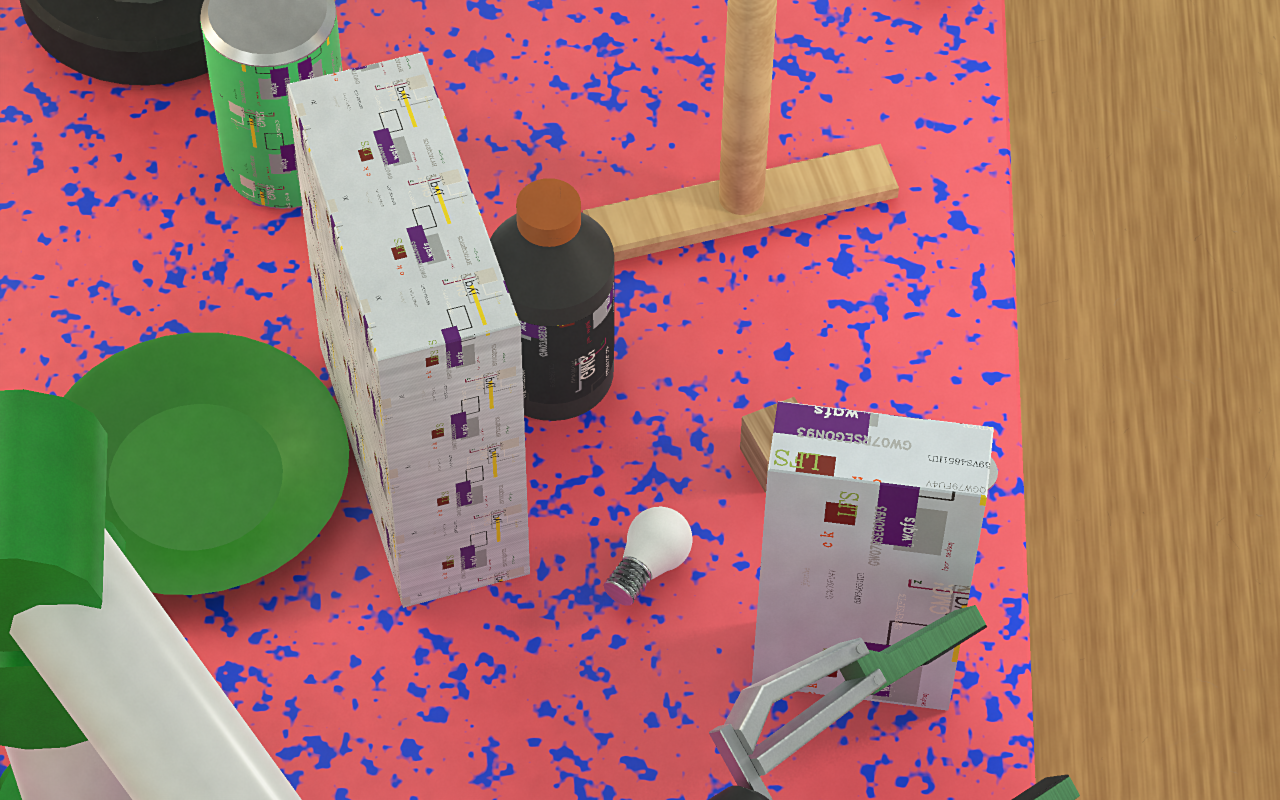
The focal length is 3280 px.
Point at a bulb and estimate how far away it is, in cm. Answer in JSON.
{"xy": [649, 552], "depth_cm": 154.1}
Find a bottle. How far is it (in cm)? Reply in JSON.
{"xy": [559, 299], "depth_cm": 153.2}
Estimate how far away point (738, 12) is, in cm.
154.2
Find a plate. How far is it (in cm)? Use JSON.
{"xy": [214, 457], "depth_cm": 159.4}
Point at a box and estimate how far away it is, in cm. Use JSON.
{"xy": [414, 327], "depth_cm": 138.9}
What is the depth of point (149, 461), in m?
1.592
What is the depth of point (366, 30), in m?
1.750
